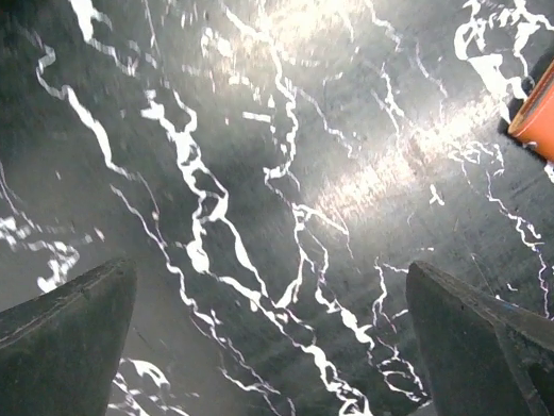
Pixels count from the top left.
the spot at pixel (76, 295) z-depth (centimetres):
10.7
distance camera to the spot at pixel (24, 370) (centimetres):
8.4
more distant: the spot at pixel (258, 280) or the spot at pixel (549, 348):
spot at pixel (258, 280)
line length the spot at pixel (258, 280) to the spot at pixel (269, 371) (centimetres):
6.8
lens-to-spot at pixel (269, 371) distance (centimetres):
31.9
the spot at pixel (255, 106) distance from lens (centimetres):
28.4
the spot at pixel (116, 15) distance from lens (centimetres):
26.8
